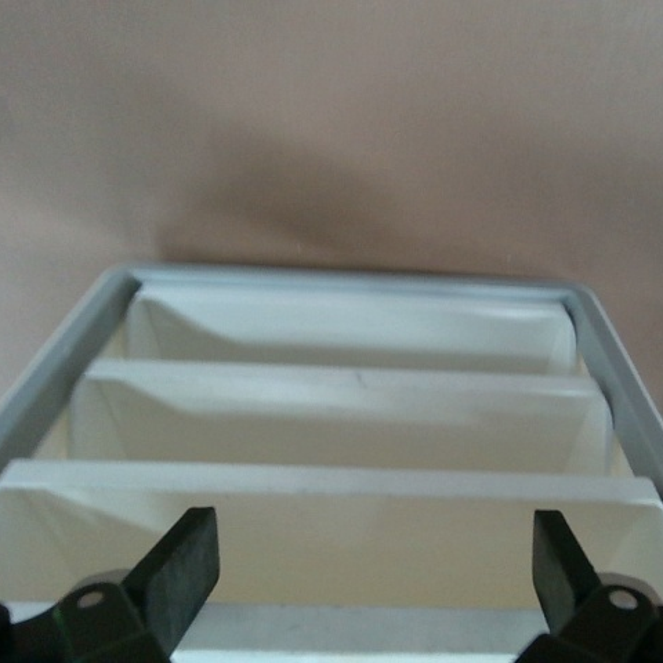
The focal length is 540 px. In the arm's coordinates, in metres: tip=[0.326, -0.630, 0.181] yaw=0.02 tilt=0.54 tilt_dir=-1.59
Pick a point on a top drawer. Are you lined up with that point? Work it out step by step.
Top drawer: at (365, 629)
Where the gripper would land: (397, 254)
Error right in the picture: about -0.004 m
Error up in the picture: about -0.023 m
Picture right, in the arm's axes = (cos(yaw), sin(yaw)) = (cos(0.02), sin(0.02)) = (1.000, 0.020)
Picture up, in the arm's axes = (-sin(yaw), cos(yaw)) = (-0.020, 1.000)
Move = error right * picture right + error up * picture up = -0.004 * (1.000, 0.020) + (-0.023) * (-0.020, 1.000) = (-0.004, -0.023) m
Goal = tip + move = (0.326, -0.630) + (-0.004, -0.023) = (0.322, -0.653) m
Length of the move = sqrt((-0.004)^2 + (-0.023)^2) = 0.023 m
Lined up (within 0.02 m)? 0.023 >= 0.02, so no
